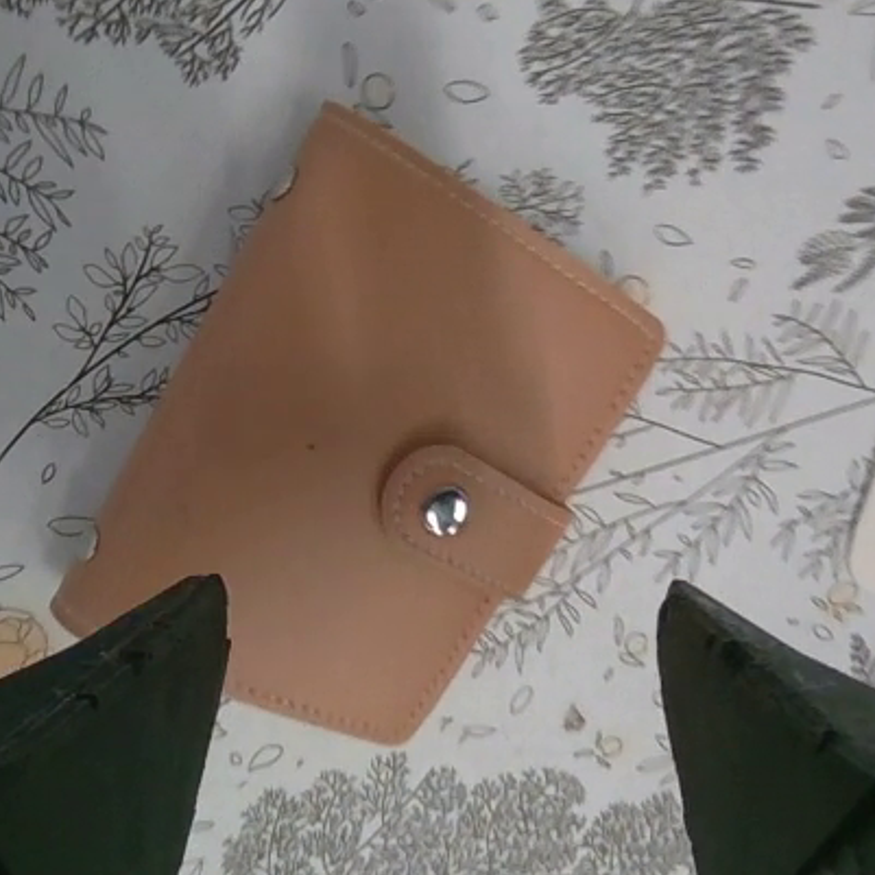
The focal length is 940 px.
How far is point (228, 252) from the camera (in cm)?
17.0
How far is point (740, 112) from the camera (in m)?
0.18
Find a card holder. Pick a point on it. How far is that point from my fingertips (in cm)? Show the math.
Where the fingertips would meet: pixel (435, 597), depth ≈ 14.9 cm
Card holder: pixel (415, 365), depth ≈ 17.0 cm
Ahead = object depth − fingertip depth = 17.0 − 14.9 = 2.1 cm
Right of the fingertips ≈ -0.4 cm
Down from the fingertips ≈ -3.9 cm
Total distance = √(ahead² + right² + down²) = √(2.1² + (-0.4)² + (-3.9)²) = 4.4 cm
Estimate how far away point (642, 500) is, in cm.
20.9
